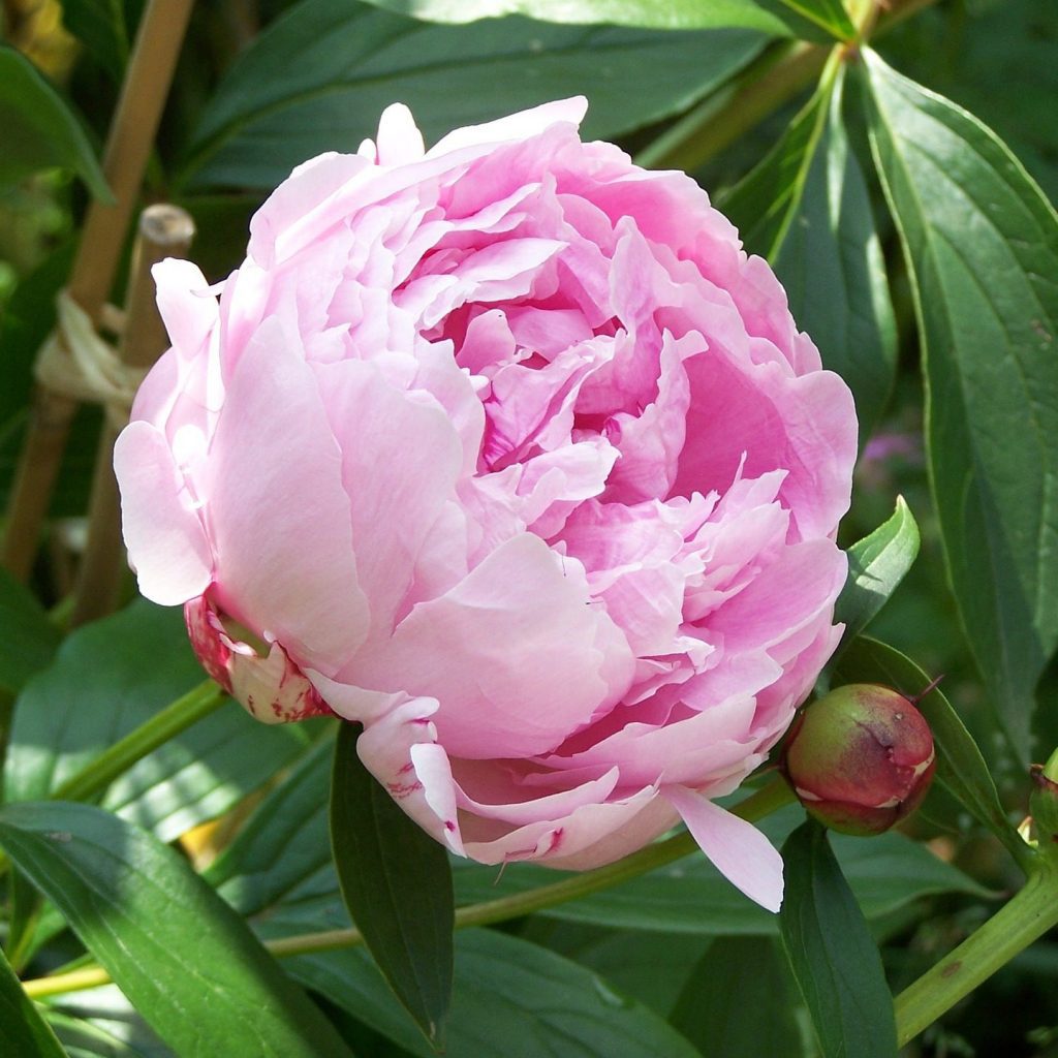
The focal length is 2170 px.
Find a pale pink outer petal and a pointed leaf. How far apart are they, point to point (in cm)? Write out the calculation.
Pale pink outer petal: at (283, 508), depth ~ 32.5 cm
Pointed leaf: at (716, 899), depth ~ 45.0 cm
Difference across the image ~ 11.0 cm
Depth difference = 45.0 - 32.5 = 12.5 cm
Total distance = sqrt(difference across the image**2 + depth difference**2) = sqrt(11.0**2 + 12.5**2) = 16.7 cm
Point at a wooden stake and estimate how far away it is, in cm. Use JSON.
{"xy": [133, 351], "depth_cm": 48.9}
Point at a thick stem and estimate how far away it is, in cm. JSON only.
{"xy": [483, 909], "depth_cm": 38.8}
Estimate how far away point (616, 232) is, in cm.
35.5
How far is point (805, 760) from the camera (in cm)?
35.0
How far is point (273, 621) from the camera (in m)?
0.334
